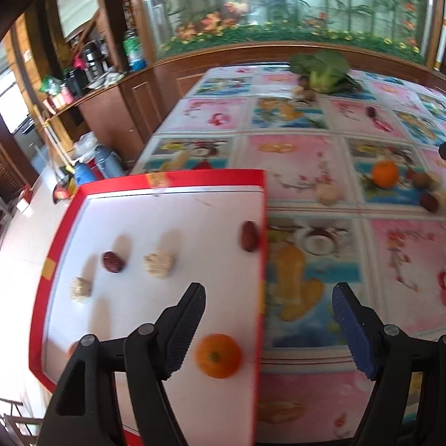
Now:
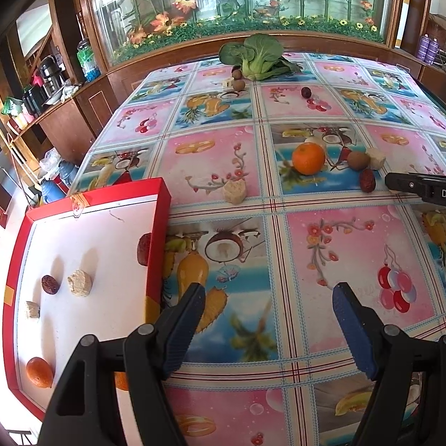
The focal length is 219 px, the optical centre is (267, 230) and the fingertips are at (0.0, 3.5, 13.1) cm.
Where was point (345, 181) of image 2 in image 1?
[412, 197]
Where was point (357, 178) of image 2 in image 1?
[420, 196]
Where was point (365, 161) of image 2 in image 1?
[426, 181]
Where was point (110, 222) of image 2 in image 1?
[198, 206]
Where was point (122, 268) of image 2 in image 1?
[215, 252]
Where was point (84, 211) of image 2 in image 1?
[165, 190]
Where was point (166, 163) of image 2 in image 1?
[250, 158]
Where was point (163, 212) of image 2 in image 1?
[263, 203]
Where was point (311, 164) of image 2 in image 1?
[389, 179]
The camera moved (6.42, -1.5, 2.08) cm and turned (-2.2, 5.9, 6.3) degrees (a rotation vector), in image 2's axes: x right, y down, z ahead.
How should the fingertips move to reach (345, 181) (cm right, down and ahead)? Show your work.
In image 1: (412, 197)
Lens distortion: too large to triangulate
Depth by eye ≈ 21.7 cm
Right of the camera ≈ 8.2 cm
Down from the camera ≈ -5.2 cm
Offset = (right, down, depth) - fingertips = (8.2, -5.2, 21.7) - (0.0, 3.5, 13.1) = (8.2, -8.7, 8.6) cm
Between the fingers? no
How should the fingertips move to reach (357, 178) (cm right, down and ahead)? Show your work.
In image 1: (420, 196)
Lens distortion: too large to triangulate
Depth by eye ≈ 21.9 cm
Right of the camera ≈ 9.8 cm
Down from the camera ≈ -5.7 cm
Offset = (right, down, depth) - fingertips = (9.8, -5.7, 21.9) - (0.0, 3.5, 13.1) = (9.8, -9.2, 8.8) cm
Between the fingers? no
